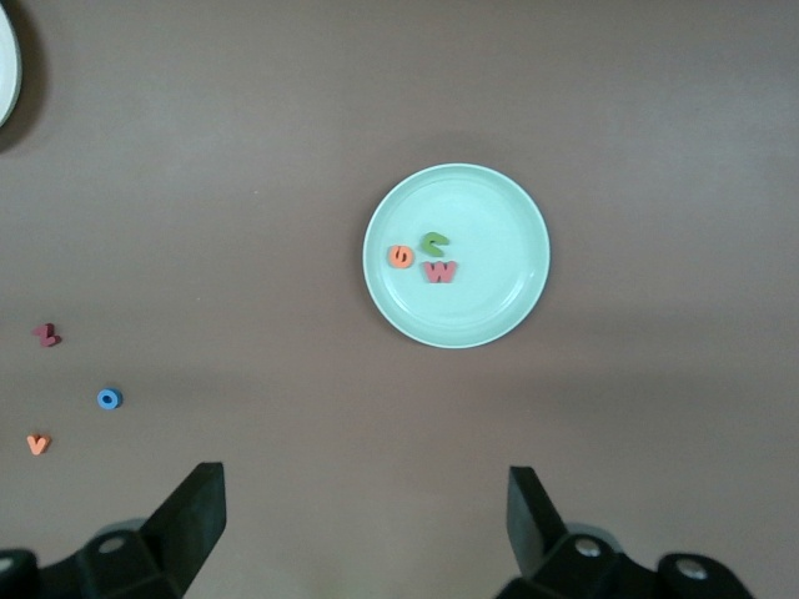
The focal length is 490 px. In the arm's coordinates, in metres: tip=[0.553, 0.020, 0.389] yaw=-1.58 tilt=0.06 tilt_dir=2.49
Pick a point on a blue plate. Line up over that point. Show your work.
Blue plate: at (470, 205)
Spot straight below the gripper: (402, 298)
Gap right in the image ≈ 0.074 m
Gap up in the image ≈ 0.103 m
Image right, in the arm's axes = (cos(yaw), sin(yaw)) = (cos(-1.58), sin(-1.58)) = (-0.009, -1.000)
Image up, in the arm's axes = (-sin(yaw), cos(yaw)) = (1.000, -0.009)
Move = gap right × image right + gap up × image up = 0.074 × (-0.009, -1.000) + 0.103 × (1.000, -0.009) = (0.102, -0.075) m
Target = tip + move = (0.553, 0.020) + (0.102, -0.075) = (0.655, -0.055) m
Length of the move = √(0.102² + (-0.075)²) = 0.127 m
Lined up already (within 0.02 m)? 0.127 ≥ 0.02, so no
